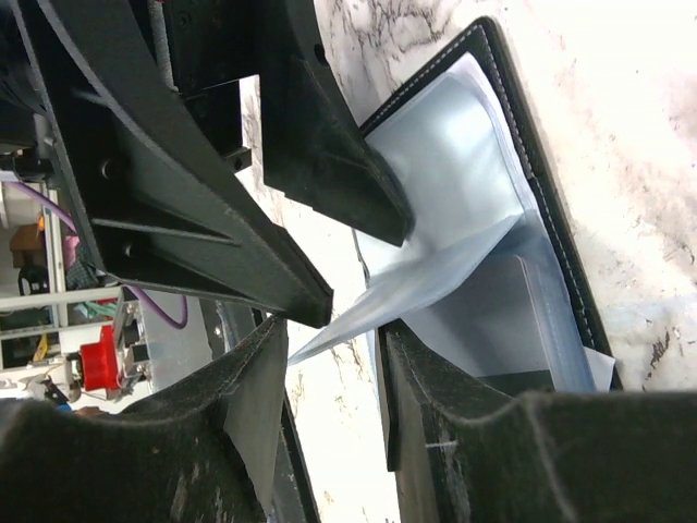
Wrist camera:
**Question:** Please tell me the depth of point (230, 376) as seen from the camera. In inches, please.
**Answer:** 3.5 in

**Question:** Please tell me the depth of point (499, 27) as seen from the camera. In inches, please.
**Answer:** 5.6 in

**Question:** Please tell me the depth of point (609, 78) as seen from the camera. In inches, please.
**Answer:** 4.6 in

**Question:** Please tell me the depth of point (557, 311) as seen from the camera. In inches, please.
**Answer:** 5.2 in

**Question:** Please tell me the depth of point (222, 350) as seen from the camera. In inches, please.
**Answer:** 16.1 in

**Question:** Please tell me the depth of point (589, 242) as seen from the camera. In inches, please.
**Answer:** 4.9 in

